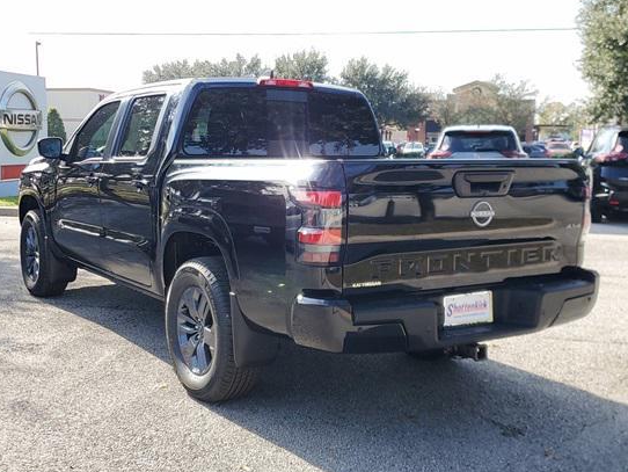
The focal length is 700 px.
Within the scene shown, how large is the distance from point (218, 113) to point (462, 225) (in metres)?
2.05

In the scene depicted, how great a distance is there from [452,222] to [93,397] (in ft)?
7.92

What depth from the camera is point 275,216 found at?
3538mm

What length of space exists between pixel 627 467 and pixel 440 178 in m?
1.72

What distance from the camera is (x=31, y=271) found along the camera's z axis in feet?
22.8

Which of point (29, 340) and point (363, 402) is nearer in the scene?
point (363, 402)

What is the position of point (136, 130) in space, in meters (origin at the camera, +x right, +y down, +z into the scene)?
(-1.33, -0.79, 5.21)

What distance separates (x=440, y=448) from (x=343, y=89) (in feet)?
9.53

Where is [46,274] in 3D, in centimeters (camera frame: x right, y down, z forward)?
(-253, 36, 660)

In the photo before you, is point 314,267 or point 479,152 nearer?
point 314,267

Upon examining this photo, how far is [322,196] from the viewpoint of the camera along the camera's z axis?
3.29 m

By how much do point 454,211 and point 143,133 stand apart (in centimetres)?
254

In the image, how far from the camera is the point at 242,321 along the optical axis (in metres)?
3.80

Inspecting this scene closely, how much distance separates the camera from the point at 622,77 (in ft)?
69.4

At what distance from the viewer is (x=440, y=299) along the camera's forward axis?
140 inches

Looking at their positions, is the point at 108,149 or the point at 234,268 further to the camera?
the point at 108,149

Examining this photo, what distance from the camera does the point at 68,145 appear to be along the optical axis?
6159mm

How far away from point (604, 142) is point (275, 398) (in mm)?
10594

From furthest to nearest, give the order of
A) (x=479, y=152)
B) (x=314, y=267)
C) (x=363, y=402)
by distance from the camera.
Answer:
(x=479, y=152) > (x=363, y=402) > (x=314, y=267)

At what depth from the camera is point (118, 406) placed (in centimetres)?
412

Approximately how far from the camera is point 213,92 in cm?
484

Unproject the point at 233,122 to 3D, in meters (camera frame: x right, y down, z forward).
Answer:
(-0.57, -0.80, 4.94)

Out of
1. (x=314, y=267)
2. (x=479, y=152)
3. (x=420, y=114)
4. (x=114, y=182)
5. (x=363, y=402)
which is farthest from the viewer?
(x=420, y=114)
